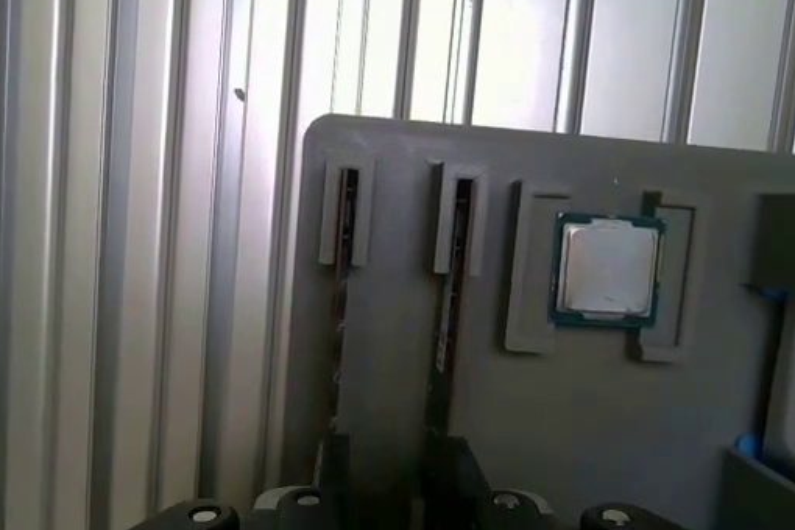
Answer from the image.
Is the square silver processor broader than 2 centimetres?
Answer:
Yes.
The grey parts tray @ (582, 416) doesn't move. Which direction in the frame, up or down, does the square silver processor have to travel to reach it?
Answer:
down
which way must the square silver processor travel sideways to end up centred in the photo?
Answer:
left
